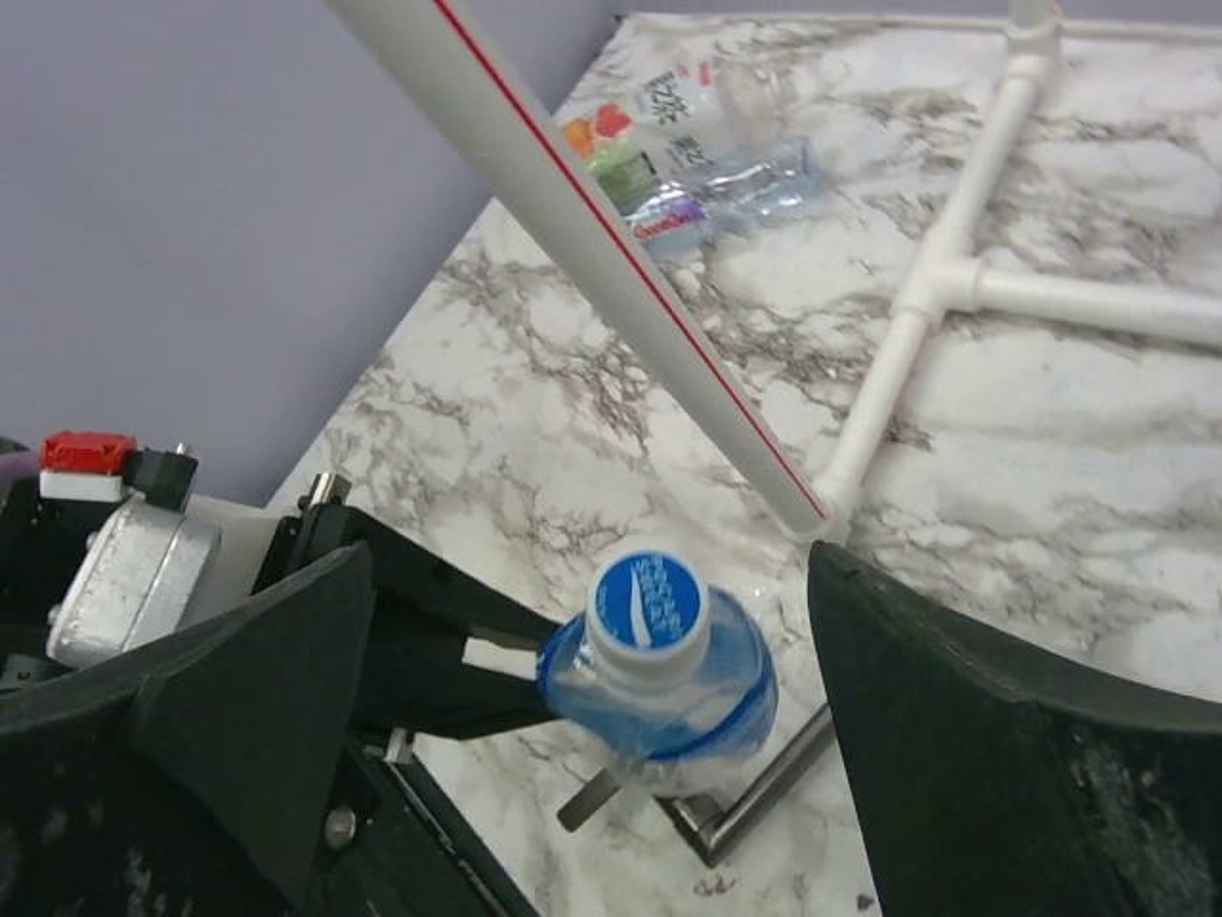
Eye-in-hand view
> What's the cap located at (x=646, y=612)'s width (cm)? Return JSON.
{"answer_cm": 2.8}
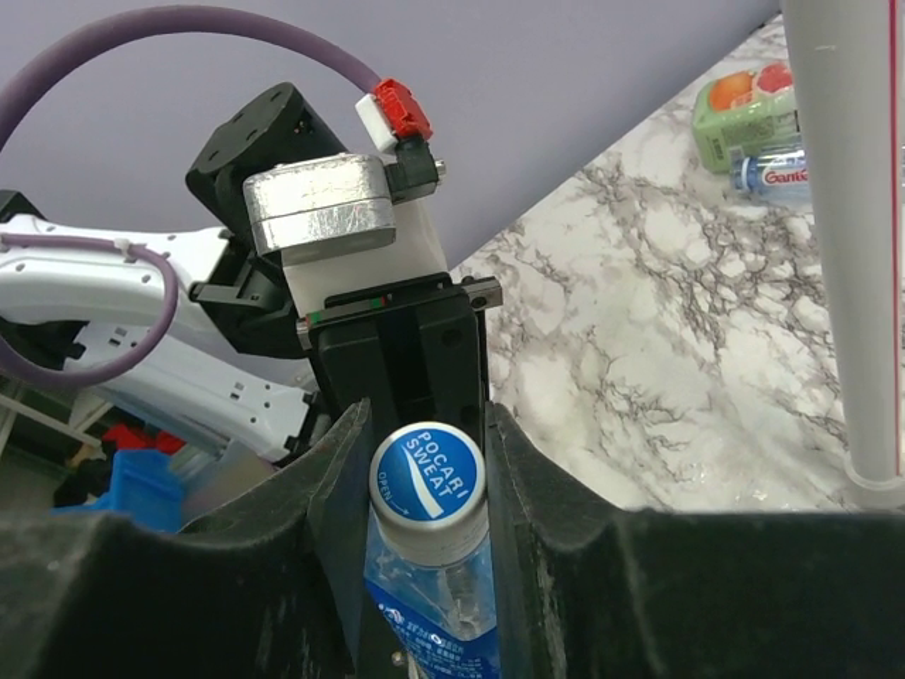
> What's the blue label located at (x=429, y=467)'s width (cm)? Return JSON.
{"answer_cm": 2.3}
